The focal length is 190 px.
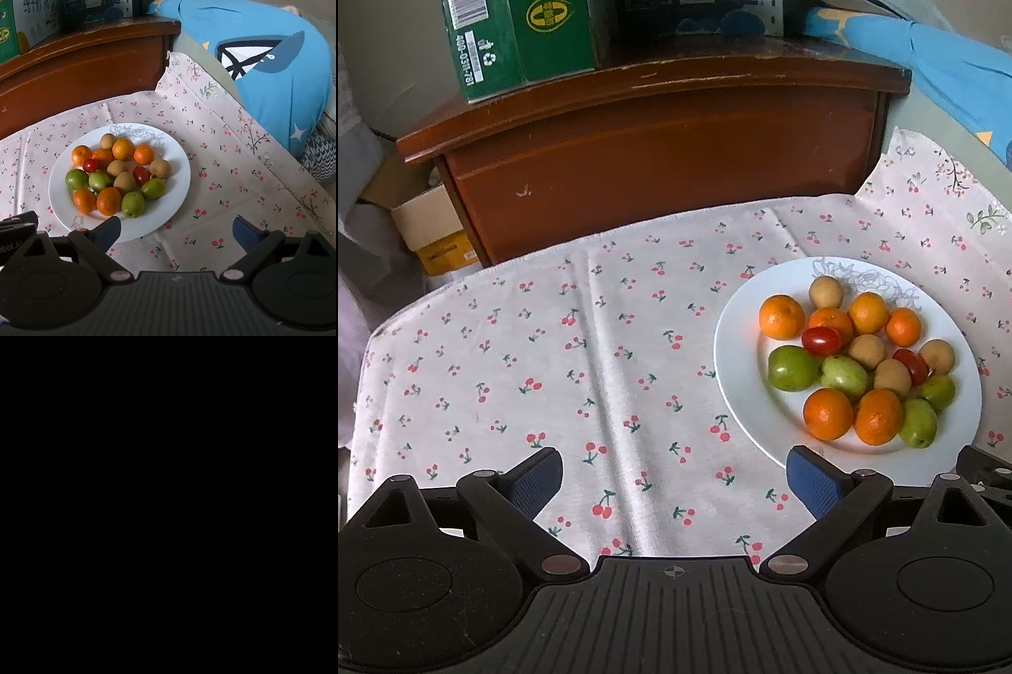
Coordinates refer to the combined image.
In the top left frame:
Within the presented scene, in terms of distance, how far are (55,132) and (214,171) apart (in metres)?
0.303

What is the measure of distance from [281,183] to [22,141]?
46.2 cm

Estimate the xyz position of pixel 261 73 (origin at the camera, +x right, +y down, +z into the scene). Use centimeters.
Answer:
(10.2, -10.6, 17.8)

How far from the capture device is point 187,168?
25.9 cm

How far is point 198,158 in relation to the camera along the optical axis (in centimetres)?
29.0

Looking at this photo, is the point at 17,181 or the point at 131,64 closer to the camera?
the point at 17,181

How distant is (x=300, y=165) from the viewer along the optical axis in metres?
0.181

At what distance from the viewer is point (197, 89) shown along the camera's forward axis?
0.302 metres

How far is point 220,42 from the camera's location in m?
0.219

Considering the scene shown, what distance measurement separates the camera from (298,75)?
14.1 centimetres

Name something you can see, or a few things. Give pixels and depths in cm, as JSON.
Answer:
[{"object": "cherry-print cloth", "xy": [230, 186], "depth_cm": 25.3}, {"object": "dark wooden cabinet", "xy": [75, 67], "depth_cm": 30.6}, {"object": "white plate", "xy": [176, 170], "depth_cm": 26.0}, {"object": "blue plush cushion", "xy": [269, 59], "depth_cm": 16.0}]

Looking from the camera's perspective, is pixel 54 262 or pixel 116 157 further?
pixel 116 157

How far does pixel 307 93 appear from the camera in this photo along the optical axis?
0.479 feet

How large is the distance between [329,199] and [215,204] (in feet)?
0.479

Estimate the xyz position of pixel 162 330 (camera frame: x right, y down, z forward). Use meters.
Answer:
(-0.002, 0.038, 0.034)

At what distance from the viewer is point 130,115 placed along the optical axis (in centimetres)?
35.7

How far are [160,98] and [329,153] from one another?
38.7 cm

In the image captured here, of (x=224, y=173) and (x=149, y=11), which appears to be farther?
(x=149, y=11)
